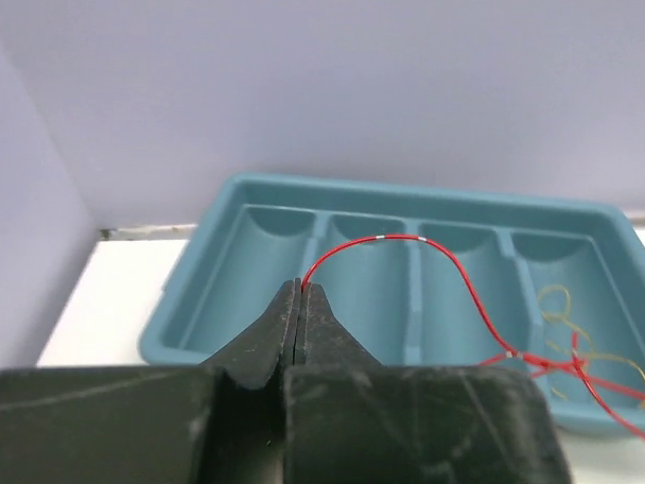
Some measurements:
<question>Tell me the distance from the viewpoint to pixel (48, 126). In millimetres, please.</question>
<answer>roughly 530 millimeters</answer>
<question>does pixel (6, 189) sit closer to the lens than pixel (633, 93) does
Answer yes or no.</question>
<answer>yes</answer>
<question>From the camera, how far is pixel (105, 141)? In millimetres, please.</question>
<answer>roughly 550 millimeters</answer>
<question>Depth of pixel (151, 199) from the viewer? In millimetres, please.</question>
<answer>roughly 619 millimeters</answer>
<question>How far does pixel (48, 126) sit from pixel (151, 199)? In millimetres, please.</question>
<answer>roughly 157 millimeters</answer>
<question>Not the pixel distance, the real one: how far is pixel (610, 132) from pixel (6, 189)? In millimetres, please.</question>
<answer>roughly 761 millimeters</answer>
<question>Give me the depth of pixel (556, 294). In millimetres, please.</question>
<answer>roughly 517 millimeters</answer>
